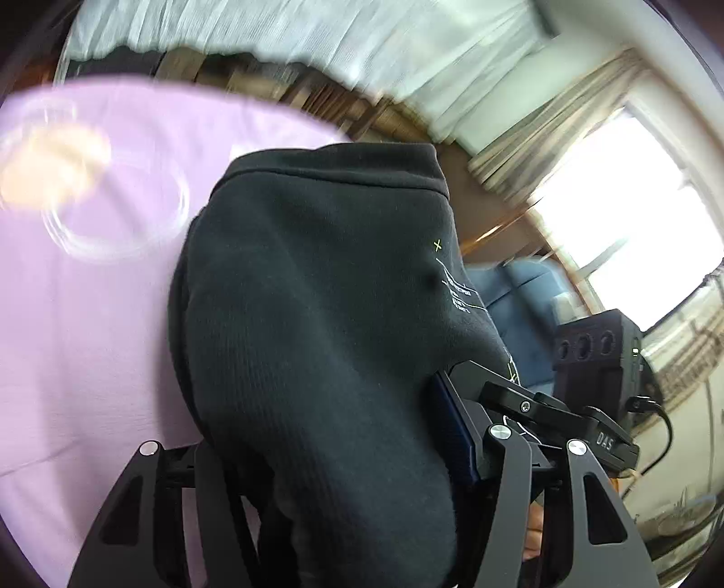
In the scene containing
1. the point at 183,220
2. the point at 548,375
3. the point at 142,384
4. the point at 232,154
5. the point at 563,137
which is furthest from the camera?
the point at 563,137

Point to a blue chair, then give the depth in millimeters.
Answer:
(520,308), 629 millimeters

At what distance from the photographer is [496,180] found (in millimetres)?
1179

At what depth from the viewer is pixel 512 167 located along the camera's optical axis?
1114mm

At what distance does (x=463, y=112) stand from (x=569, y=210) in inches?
31.58

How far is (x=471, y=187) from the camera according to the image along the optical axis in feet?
4.28

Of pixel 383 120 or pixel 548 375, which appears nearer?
pixel 548 375

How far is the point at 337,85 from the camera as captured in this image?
0.66 meters

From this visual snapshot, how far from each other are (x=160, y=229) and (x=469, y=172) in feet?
4.92

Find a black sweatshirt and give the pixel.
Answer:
[316, 317]

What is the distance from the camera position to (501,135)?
44.59 inches

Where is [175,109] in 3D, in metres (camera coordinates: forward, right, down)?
(0.249, -0.266, -0.278)

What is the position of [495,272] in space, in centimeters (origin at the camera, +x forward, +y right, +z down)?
(67.4, 34.9, -8.9)

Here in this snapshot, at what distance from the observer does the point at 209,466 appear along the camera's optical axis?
0.182 ft

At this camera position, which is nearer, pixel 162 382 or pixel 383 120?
pixel 162 382

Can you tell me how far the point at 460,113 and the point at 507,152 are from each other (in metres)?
0.33

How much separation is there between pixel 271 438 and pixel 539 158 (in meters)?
1.48

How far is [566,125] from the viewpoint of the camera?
0.84m

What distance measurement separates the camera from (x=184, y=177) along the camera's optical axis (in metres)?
0.21

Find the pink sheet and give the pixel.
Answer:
(91, 317)

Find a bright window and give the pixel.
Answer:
(634, 217)
